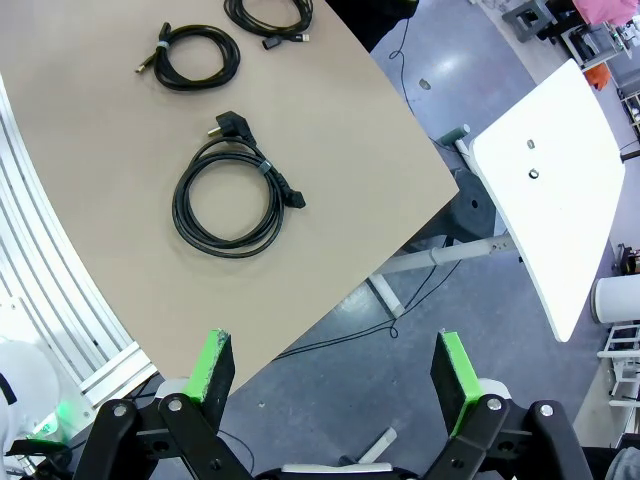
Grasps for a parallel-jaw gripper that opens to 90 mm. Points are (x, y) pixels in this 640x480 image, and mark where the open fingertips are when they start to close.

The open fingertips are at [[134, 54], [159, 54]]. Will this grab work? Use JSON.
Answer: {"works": false, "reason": "finger_hits_object"}

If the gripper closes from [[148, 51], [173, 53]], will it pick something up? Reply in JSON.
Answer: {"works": true}

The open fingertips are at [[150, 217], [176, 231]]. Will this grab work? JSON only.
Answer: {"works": false, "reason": "finger_hits_object"}

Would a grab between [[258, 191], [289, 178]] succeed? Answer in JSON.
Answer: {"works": true}

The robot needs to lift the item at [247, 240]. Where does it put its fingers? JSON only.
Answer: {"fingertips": [[177, 169], [203, 183]]}

